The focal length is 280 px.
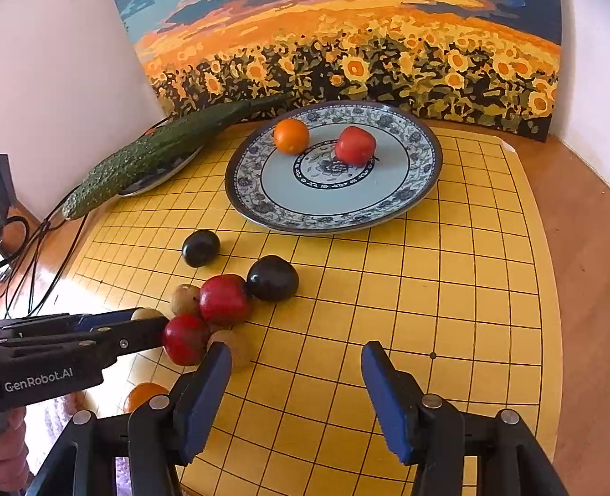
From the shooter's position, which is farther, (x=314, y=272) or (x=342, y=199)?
(x=342, y=199)

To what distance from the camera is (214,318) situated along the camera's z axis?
0.145 m

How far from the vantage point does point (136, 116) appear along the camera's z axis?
0.366 metres

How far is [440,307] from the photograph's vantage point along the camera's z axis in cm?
14.2

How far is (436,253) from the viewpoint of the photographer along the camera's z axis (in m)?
0.163

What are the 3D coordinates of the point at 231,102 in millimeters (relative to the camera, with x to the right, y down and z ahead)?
(-78, -160, 269)

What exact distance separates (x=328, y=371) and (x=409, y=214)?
0.118 m

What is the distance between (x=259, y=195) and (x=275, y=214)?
1.20 inches

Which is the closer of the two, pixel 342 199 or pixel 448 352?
pixel 448 352

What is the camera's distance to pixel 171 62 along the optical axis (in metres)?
0.273

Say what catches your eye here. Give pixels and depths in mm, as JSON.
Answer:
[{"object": "red fruit", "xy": [355, 145], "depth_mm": 198}, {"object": "sunflower painting", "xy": [342, 50], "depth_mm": 228}, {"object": "blue-and-white plate", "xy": [425, 169], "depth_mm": 189}]

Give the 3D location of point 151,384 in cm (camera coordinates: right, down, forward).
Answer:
(-8.8, 7.6, 12.8)

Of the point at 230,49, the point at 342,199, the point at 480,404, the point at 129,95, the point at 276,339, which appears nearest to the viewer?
the point at 480,404

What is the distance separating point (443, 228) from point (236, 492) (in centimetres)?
20.4

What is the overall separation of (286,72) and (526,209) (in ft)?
0.873

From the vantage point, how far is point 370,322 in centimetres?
14.7

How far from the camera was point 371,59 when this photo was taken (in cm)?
22.8

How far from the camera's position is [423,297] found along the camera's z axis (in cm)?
14.8
